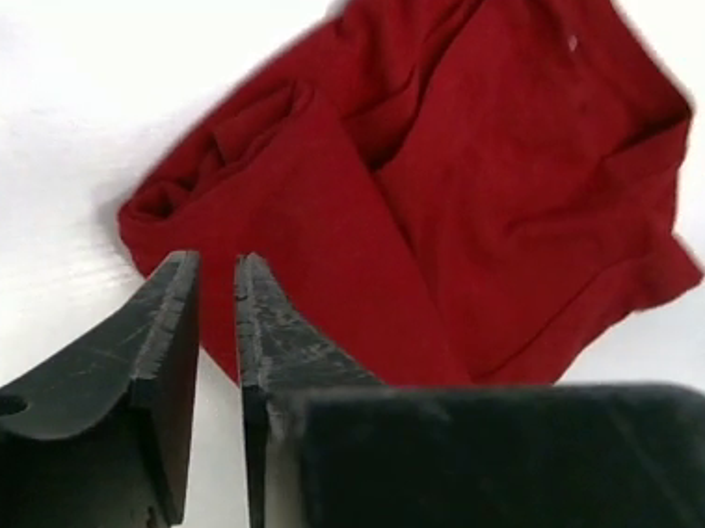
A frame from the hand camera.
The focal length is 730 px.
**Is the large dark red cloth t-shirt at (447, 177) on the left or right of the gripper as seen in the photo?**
right

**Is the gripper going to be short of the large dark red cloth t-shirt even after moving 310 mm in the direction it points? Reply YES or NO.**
NO

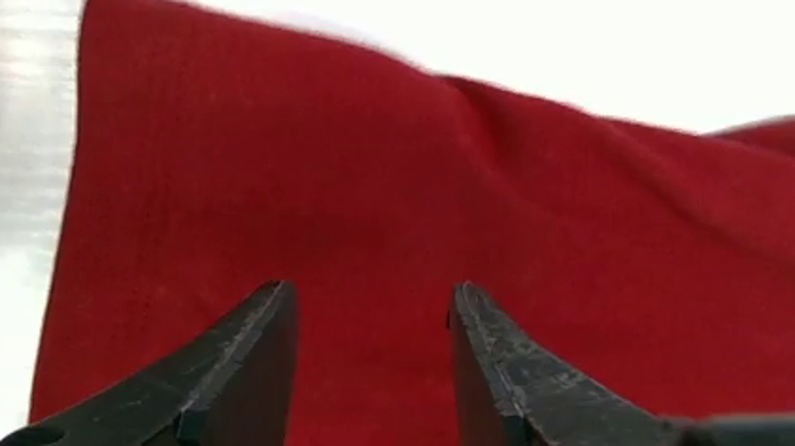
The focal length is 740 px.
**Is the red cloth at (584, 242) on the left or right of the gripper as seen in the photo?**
right

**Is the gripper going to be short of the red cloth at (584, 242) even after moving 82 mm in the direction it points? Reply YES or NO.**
NO

